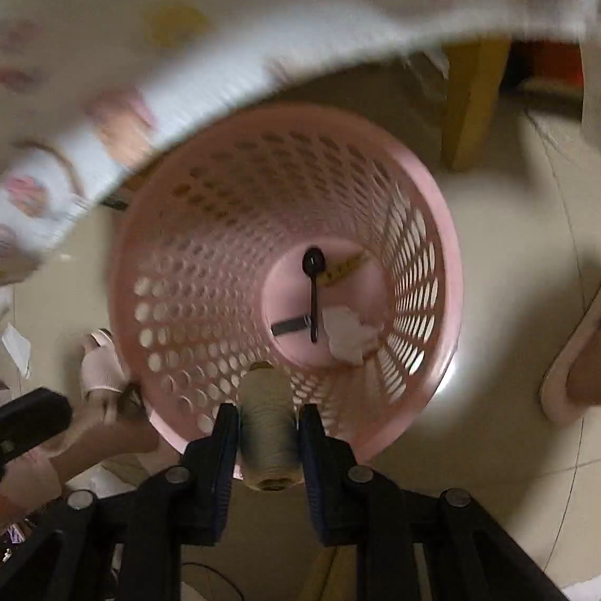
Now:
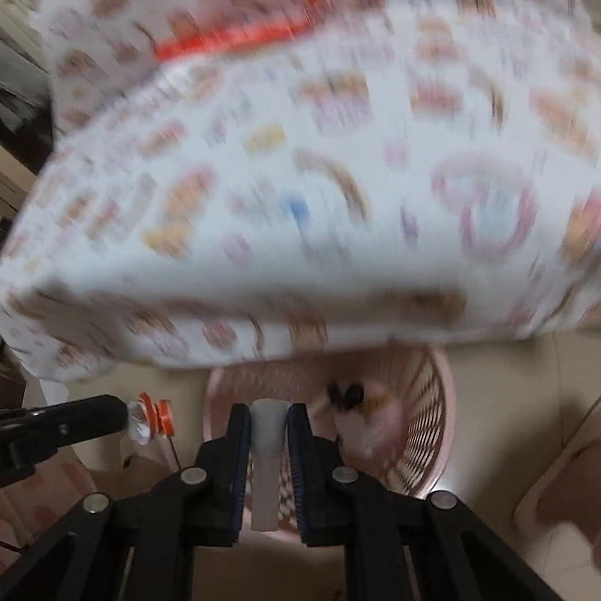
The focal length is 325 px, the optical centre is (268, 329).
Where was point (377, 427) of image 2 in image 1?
[354, 295]
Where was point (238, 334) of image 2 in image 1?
[44, 180]
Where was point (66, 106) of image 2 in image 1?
out of view
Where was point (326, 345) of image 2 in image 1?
[162, 135]
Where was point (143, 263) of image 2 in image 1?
out of view
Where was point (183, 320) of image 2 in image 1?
out of view
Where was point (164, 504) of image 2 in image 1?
on the gripper
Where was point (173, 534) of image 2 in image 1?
on the gripper
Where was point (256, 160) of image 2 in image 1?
out of view
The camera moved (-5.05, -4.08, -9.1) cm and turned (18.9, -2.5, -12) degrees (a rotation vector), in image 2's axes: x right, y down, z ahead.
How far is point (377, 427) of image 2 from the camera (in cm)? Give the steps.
Match in image 1: (354, 295)
Lens distortion: too large to triangulate
Depth by eye ≈ 44.2 cm
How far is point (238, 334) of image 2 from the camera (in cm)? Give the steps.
Match in image 1: (44, 180)
Lens distortion: too large to triangulate
Depth by eye ≈ 19.9 cm
